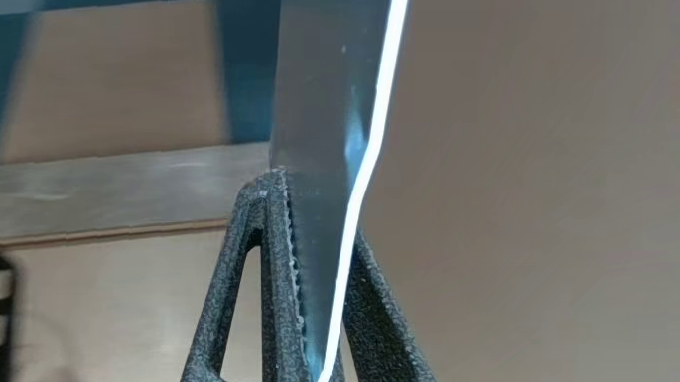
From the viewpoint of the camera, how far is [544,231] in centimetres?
51.9

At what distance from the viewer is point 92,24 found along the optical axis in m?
1.774

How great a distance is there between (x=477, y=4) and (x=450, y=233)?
230 millimetres

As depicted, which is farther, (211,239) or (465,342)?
(211,239)

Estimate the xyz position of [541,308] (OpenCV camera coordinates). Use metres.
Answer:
(0.154, 0.093, 0.532)

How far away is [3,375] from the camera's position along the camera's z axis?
460 mm

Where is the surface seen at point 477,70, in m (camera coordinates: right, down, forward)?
(0.117, -0.105, 0.601)

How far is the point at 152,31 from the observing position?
175.8cm

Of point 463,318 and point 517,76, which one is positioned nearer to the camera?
point 517,76

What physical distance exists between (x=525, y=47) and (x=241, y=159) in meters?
0.950

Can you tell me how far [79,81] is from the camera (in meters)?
1.589

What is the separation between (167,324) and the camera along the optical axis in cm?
111.7

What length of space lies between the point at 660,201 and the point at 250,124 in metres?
1.182

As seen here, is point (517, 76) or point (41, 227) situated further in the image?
point (41, 227)

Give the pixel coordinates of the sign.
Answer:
(335,68)

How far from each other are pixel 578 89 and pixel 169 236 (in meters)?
0.953

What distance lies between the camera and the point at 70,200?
1.284 metres

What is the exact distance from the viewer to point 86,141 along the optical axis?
56.46 inches
